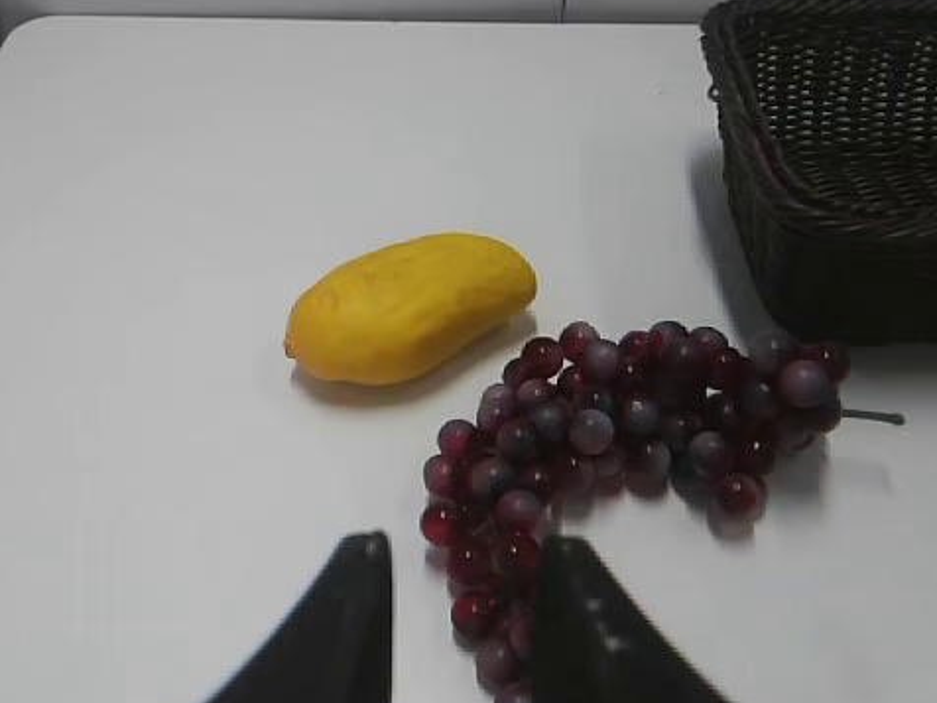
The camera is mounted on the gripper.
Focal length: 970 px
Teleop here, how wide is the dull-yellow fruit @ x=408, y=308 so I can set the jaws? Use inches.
2.4 in
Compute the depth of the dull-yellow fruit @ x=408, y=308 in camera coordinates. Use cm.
42.0 cm
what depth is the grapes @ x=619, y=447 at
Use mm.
401 mm
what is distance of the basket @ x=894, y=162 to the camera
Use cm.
58.5 cm
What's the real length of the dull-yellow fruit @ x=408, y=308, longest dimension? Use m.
0.116 m
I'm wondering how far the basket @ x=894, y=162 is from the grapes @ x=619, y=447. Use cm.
31.1 cm
